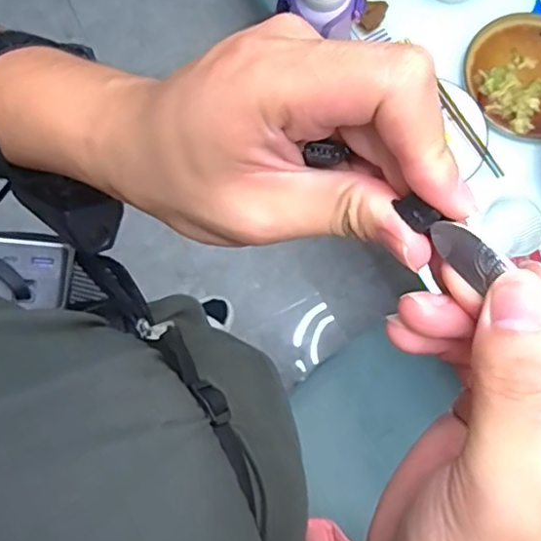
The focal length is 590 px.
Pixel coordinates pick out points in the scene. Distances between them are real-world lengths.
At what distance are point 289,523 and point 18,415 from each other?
23.9 cm

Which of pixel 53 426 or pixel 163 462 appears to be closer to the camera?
pixel 53 426

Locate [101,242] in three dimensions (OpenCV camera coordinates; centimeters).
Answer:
(-9.1, -1.6, 32.7)

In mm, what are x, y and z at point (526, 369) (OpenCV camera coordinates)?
(71, 27, 163)

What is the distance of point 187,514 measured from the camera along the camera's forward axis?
0.302 metres

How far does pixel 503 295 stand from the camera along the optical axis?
0.170 m

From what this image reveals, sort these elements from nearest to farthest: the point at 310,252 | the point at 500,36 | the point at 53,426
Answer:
the point at 53,426
the point at 500,36
the point at 310,252

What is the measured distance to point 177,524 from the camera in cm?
29.4

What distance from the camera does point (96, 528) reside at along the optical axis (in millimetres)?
258

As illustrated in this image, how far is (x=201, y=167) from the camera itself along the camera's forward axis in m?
0.193

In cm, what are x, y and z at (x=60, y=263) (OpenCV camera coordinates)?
(-13.3, -0.6, 38.8)

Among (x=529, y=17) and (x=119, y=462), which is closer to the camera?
(x=119, y=462)

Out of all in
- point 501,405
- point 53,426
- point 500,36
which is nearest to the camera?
point 501,405

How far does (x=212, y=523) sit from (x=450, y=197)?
0.728ft

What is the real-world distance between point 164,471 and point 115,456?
0.031m

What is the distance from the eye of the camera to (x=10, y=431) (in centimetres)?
24.0

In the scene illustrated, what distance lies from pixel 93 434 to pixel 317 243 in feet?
4.433

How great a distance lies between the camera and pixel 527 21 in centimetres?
86.7

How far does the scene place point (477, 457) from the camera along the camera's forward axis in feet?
0.540

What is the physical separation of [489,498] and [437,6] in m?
0.885

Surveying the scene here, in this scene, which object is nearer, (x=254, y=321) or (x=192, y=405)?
(x=192, y=405)

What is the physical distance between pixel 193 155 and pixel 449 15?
83.1 cm

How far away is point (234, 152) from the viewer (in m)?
0.186
